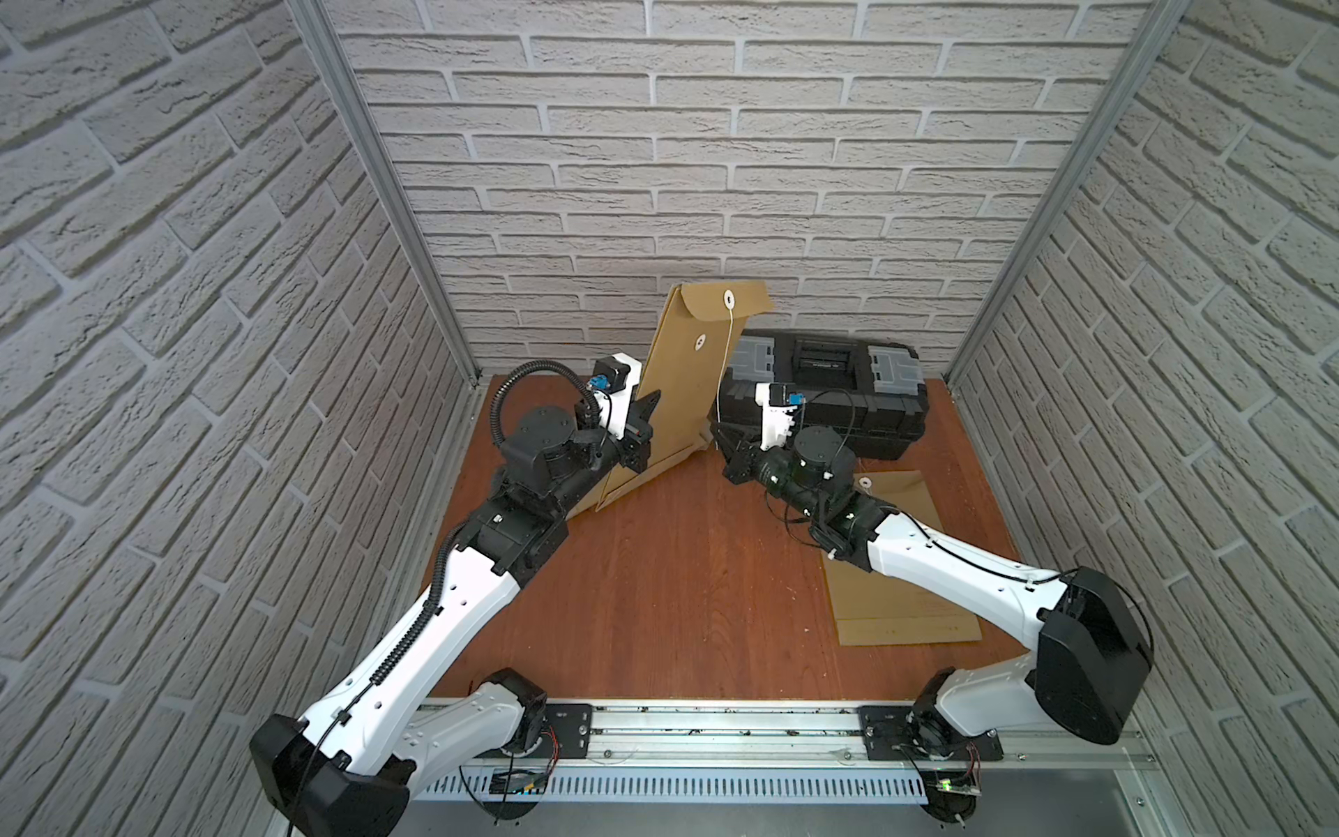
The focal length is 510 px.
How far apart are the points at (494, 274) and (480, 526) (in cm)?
73.6
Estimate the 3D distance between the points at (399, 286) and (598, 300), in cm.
38.2
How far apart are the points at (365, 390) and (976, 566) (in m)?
0.93
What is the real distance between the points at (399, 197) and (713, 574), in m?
0.89
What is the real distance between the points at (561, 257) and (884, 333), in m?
0.75
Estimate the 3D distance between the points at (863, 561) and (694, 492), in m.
0.48
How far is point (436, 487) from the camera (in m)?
1.09
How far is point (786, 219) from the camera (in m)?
0.97
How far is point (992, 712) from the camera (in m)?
0.57
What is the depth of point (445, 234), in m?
0.99
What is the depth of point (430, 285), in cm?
104.1
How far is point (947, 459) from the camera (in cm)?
108.3
